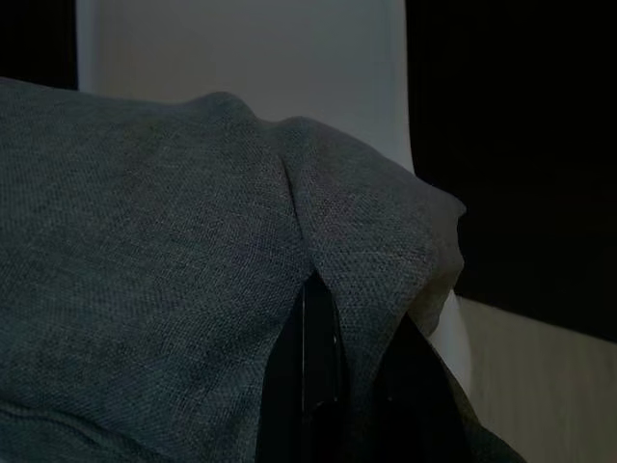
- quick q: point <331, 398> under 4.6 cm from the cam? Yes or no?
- no
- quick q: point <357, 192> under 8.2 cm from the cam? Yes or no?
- no
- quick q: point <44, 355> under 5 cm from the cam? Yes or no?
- no
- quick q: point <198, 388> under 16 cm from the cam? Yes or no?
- yes
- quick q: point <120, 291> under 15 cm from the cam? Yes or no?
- yes
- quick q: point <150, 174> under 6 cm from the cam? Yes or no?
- no
